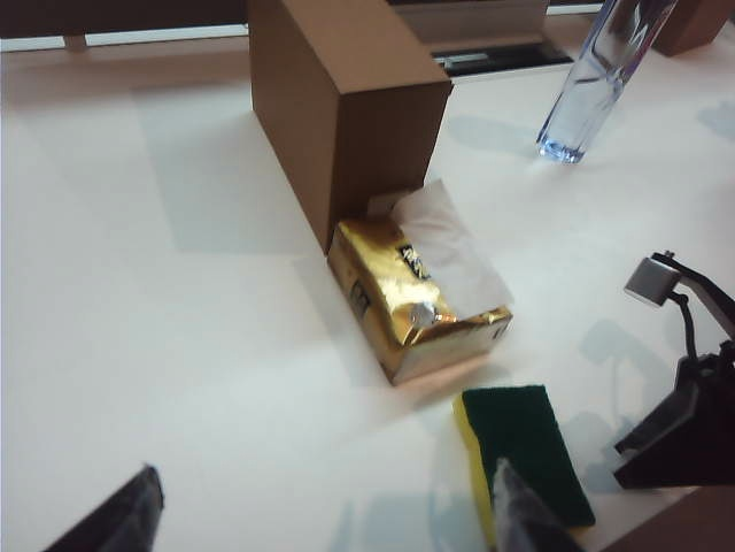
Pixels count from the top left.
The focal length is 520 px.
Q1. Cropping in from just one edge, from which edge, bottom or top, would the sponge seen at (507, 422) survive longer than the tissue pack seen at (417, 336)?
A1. Top

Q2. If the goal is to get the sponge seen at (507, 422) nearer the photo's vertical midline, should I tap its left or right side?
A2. Right

